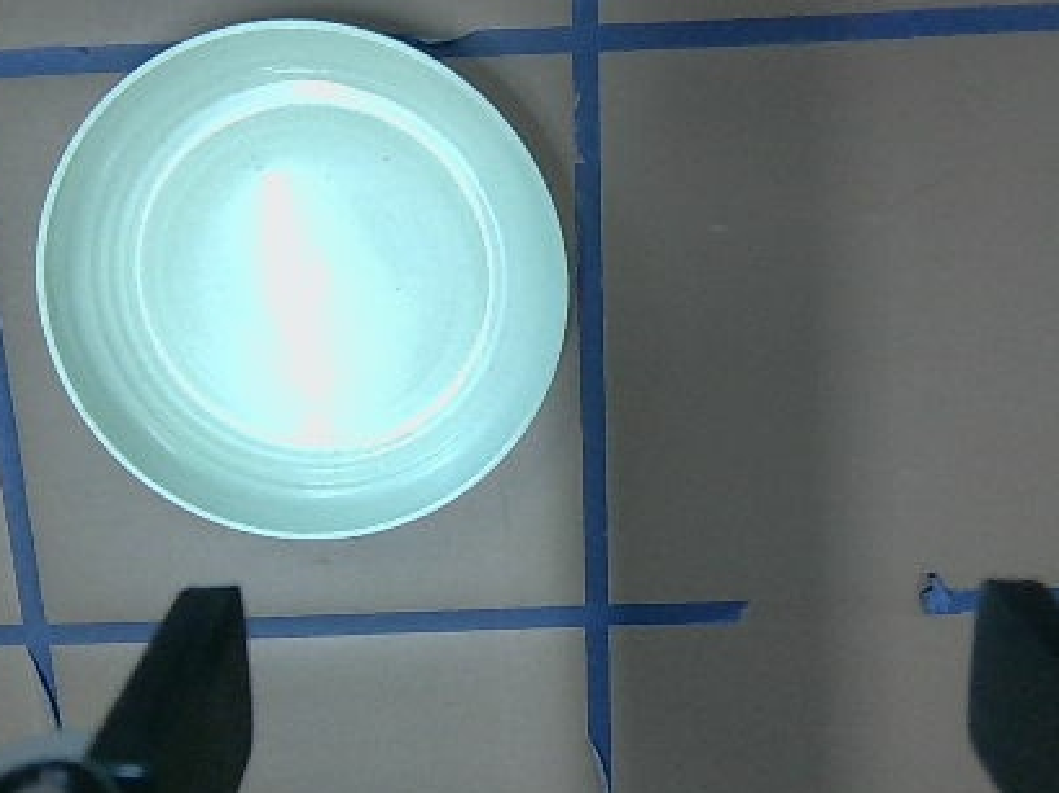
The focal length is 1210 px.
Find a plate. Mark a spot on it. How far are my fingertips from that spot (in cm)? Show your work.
Where the fingertips would meet: at (607, 618), depth ≈ 15.9 cm
Plate: at (301, 265), depth ≈ 46.6 cm
Ahead = object depth - fingertip depth = 46.6 - 15.9 = 30.7 cm
Right of the fingertips ≈ -9.5 cm
Down from the fingertips ≈ -6.1 cm
Distance = √(ahead² + right² + down²) = √(30.7² + (-9.5)² + (-6.1)²) = 32.7 cm
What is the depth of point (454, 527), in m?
0.503
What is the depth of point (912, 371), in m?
0.485
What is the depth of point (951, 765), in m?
0.533
